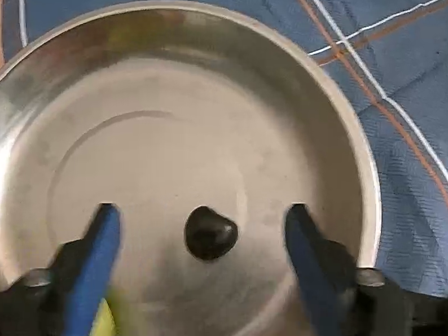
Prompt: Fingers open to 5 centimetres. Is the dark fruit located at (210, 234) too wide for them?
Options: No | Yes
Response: No

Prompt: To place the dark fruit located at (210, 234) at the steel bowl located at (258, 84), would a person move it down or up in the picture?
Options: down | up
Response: up

